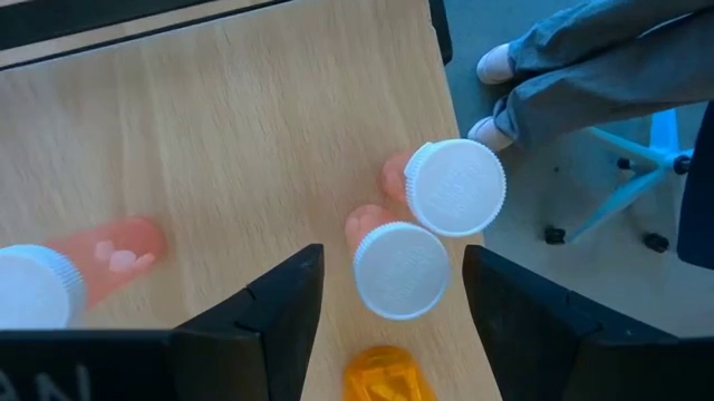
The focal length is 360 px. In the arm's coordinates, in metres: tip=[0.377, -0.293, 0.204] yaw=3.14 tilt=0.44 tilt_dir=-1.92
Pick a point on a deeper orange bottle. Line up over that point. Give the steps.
Deeper orange bottle: at (385, 377)
Spot straight below the gripper: (393, 266)
Offset right in the image ≈ 0.008 m (measured parallel to the ground, though from here the point appears left of the landing spot)
Offset up in the image ≈ -0.053 m
Image right, in the arm's axes = (cos(yaw), sin(yaw)) = (cos(3.14), sin(3.14)) = (-1.000, 0.002)
Image up, in the arm's axes = (-sin(yaw), cos(yaw)) = (-0.002, -1.000)
Move = offset right × image right + offset up × image up = 0.008 × (-1.000, 0.002) + (-0.053) × (-0.002, -1.000) = (-0.008, 0.053) m
Goal = tip + move = (0.377, -0.293) + (-0.008, 0.053) = (0.369, -0.240) m
Length of the move = √((-0.008)² + 0.053²) = 0.054 m
Lined up before the move (within 0.02 m)? 0.054 ≥ 0.02, so no
